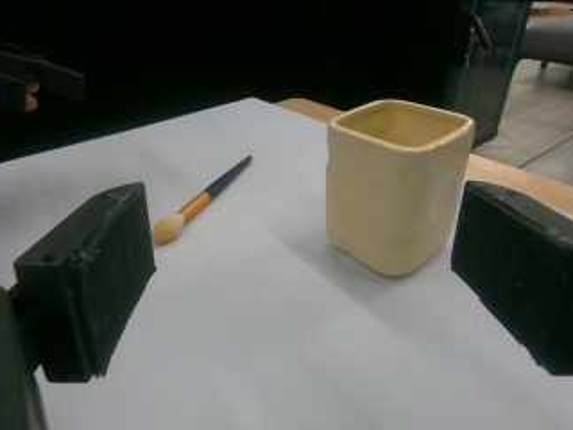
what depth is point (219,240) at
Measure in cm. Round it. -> 35 centimeters
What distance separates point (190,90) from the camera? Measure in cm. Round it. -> 92 centimeters
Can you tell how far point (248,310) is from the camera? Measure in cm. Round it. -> 28 centimeters
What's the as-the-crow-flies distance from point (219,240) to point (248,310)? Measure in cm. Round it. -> 9 centimeters
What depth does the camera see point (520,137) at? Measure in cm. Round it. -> 228 centimeters
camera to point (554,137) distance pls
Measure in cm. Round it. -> 226 centimeters
